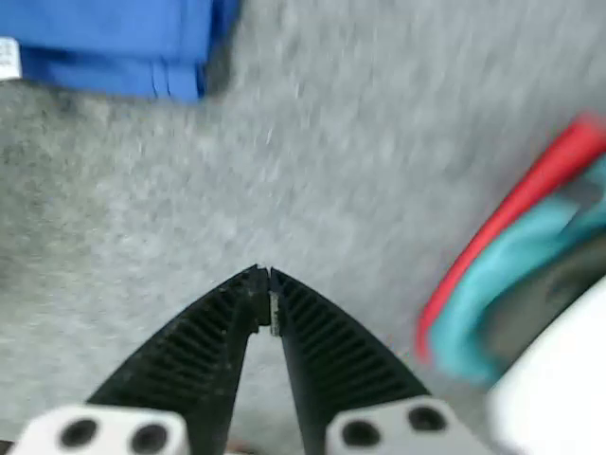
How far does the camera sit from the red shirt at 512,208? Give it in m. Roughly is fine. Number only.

0.20

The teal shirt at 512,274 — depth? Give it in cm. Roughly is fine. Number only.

20

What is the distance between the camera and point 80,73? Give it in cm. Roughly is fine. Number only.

19

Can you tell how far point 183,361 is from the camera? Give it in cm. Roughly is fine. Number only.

9

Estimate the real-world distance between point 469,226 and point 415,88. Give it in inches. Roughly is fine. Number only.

3

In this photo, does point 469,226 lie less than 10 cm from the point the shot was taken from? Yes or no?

no

